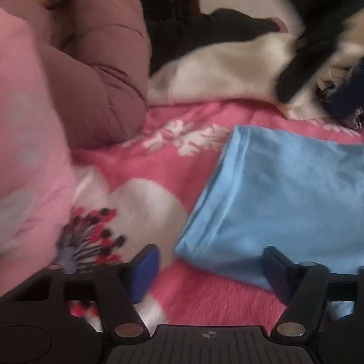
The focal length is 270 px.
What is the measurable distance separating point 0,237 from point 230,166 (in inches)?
7.23

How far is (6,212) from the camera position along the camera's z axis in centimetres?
12.7

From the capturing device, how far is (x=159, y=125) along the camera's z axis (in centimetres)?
32.3

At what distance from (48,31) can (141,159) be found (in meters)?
0.265

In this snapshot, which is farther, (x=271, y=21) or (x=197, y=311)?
(x=271, y=21)

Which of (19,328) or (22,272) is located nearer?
(19,328)

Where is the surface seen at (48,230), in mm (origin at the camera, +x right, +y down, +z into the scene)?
(-102, 36, 190)

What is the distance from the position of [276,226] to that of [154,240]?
0.086 meters

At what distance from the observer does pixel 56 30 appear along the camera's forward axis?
0.345 metres

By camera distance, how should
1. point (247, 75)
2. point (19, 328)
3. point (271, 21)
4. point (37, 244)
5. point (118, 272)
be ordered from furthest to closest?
1. point (271, 21)
2. point (247, 75)
3. point (37, 244)
4. point (118, 272)
5. point (19, 328)

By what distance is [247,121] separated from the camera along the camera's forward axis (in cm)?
30.1

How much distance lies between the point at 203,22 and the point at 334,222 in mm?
589

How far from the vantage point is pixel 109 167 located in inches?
10.41

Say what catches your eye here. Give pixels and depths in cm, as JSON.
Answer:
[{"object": "light blue T-shirt", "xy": [312, 198], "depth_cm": 19.4}, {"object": "pink floral blanket", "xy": [173, 165], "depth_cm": 25.5}]

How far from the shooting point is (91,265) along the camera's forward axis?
0.184 meters

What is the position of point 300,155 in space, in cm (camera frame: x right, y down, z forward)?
(10.7, -2.4, 23.4)

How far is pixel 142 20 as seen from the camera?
0.337 m

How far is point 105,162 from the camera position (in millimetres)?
271
